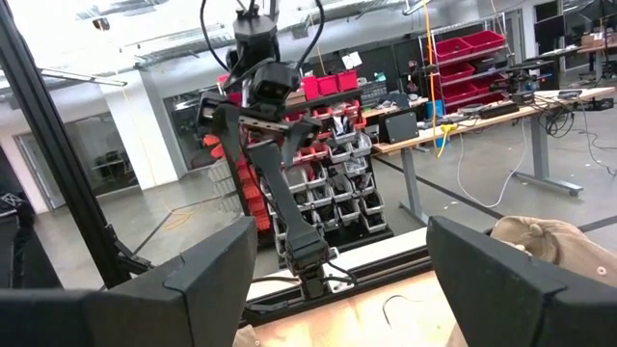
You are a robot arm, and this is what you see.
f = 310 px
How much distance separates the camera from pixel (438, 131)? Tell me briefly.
Along the camera's viewing axis, pixel (438, 131) is 2265 millimetres out.

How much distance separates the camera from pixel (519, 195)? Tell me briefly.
Along the camera's viewing axis, pixel (519, 195) is 2656 millimetres out.

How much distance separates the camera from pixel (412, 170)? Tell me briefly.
Along the camera's viewing axis, pixel (412, 170) is 2601 millimetres out.

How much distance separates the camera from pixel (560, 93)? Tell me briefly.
Along the camera's viewing axis, pixel (560, 93) is 2485 millimetres out.

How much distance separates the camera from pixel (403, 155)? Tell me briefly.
Along the camera's viewing axis, pixel (403, 155) is 2570 millimetres out.

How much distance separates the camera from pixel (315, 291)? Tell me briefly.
Along the camera's viewing axis, pixel (315, 291) is 660 millimetres out.

